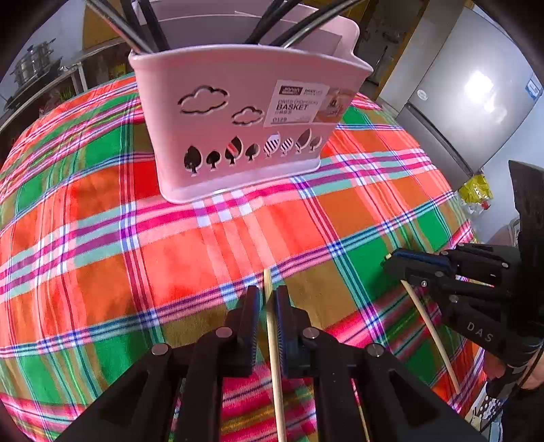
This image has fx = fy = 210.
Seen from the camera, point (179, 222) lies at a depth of 13 centimetres.
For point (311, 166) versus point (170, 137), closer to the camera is point (170, 137).
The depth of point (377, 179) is 20 centimetres.
